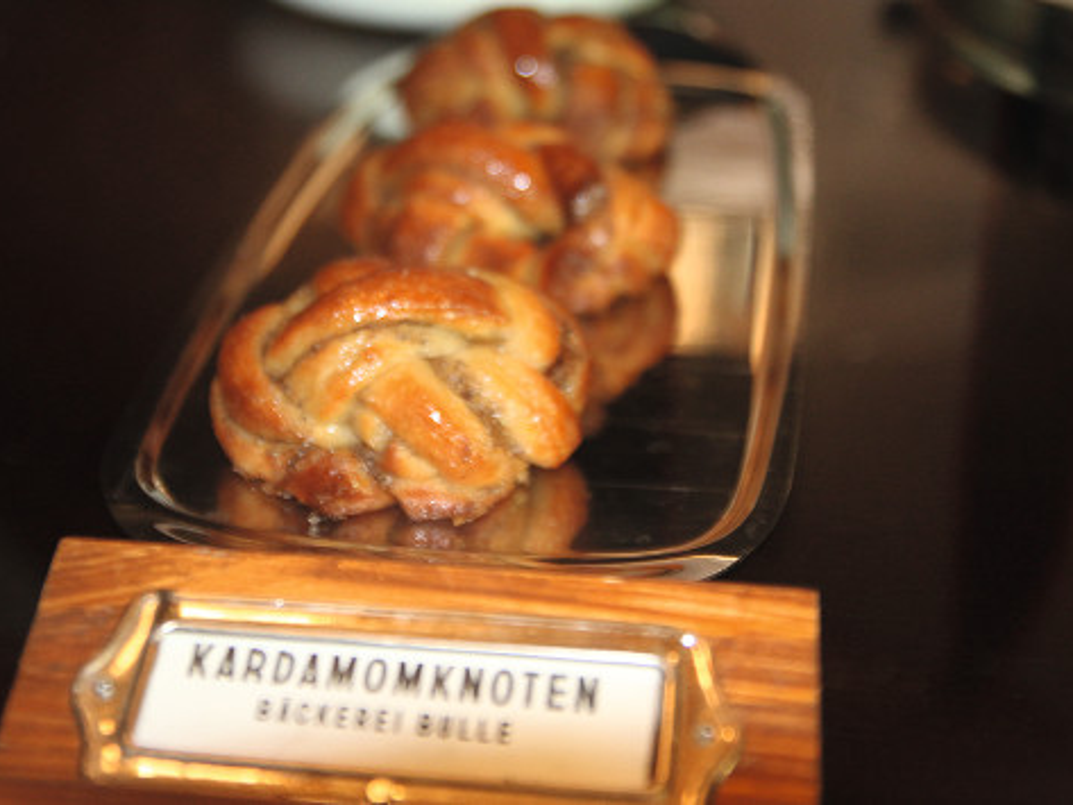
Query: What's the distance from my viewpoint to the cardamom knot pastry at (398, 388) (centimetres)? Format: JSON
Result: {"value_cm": 53.3}
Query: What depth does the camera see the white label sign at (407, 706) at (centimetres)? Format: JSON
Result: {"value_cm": 46.9}
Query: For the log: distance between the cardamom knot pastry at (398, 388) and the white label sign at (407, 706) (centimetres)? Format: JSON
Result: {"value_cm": 9.5}
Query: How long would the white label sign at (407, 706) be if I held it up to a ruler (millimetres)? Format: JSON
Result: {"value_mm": 112}
